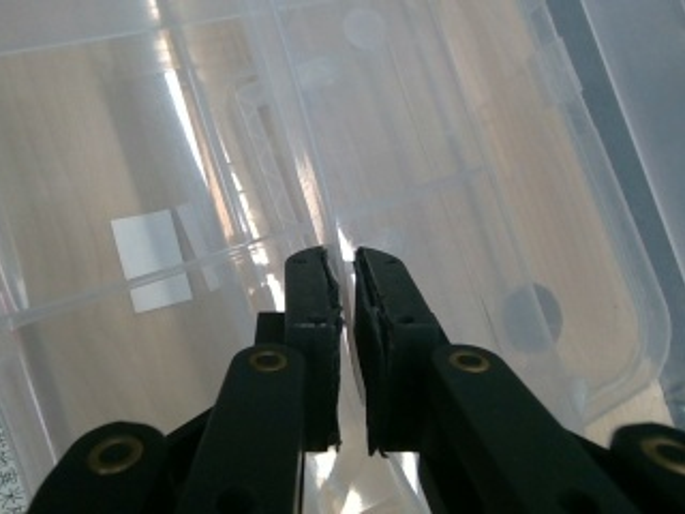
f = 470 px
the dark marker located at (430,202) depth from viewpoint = no dark marker in this image
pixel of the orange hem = orange hem not found
